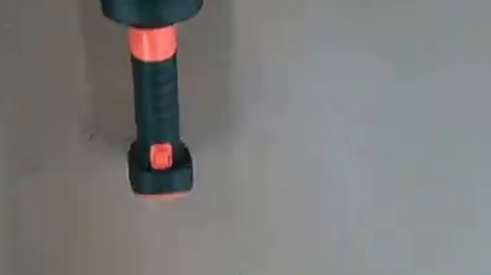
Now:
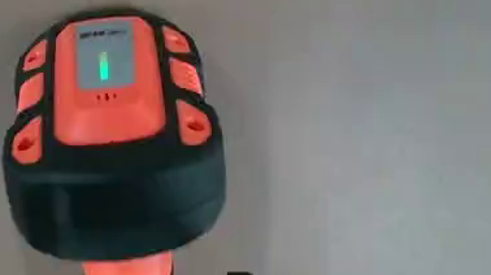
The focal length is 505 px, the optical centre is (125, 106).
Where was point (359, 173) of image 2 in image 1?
[284, 27]
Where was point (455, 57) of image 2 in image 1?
out of view
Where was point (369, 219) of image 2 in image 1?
[290, 56]
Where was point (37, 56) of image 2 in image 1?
out of view
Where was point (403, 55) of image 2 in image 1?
out of view
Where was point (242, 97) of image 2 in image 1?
out of view
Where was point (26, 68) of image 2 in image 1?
out of view
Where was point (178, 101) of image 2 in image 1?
out of view
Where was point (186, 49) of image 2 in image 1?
out of view
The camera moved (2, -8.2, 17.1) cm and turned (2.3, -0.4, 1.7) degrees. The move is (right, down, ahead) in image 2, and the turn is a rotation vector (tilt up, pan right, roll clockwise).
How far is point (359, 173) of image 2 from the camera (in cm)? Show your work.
In image 1: (284, 27)
Lens distortion: small
With the camera's turn undone = (284, 27) rotated by (-2.3, 0.4, -1.7) degrees = (285, 43)
Shift in y = 43 − 173 = -130 px
Pixels from centre = 43 − 106 = -63 px
Depth = (focal length × move down − pixels from centre × move ahead) ÷ shift = (505 × (-8.2) − (-63) × 17.1) ÷ (-130) = (-4141 − (-1077.3)) ÷ (-130) = -3063.7 ÷ (-130) = 23.6 cm
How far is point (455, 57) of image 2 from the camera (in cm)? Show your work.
In image 1: out of view, so can't triangulate
Depth ≈ 22.2 cm
